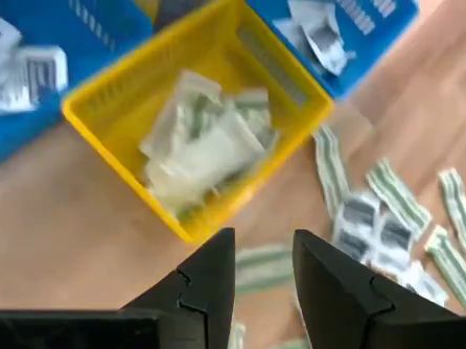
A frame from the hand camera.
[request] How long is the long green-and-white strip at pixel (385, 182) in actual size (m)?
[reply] 0.083 metres
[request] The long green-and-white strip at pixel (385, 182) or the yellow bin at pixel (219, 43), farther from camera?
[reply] the long green-and-white strip
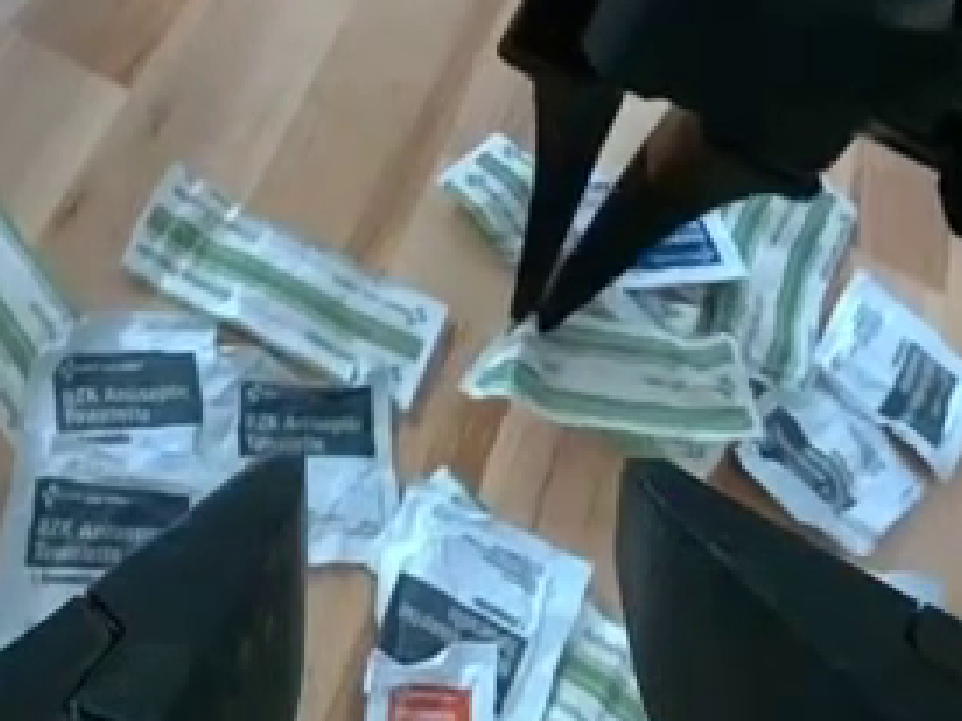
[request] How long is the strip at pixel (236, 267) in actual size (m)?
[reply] 0.085 metres
